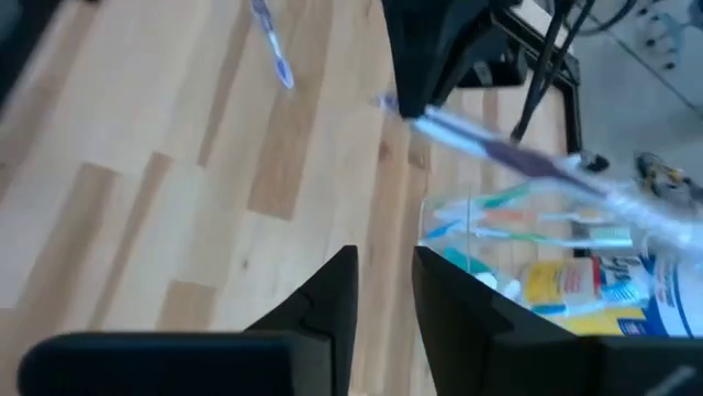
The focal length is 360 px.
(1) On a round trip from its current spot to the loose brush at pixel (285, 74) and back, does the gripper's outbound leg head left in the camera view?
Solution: yes
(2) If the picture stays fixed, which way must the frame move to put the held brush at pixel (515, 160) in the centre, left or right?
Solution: right
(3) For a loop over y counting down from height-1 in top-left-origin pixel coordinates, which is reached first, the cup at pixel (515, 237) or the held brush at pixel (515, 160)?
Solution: the cup
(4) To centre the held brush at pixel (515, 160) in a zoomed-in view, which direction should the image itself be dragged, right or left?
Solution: left
